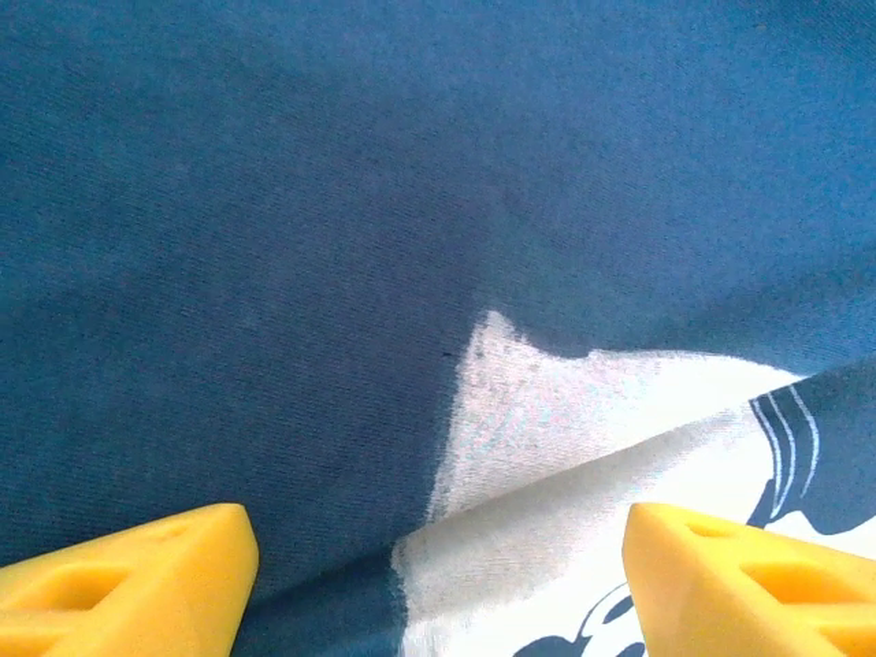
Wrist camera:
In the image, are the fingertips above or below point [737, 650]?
above
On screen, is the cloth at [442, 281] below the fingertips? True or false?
false
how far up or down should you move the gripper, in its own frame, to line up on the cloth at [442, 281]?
34 mm up
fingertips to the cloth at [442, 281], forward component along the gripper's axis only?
32 mm
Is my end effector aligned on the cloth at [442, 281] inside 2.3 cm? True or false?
false
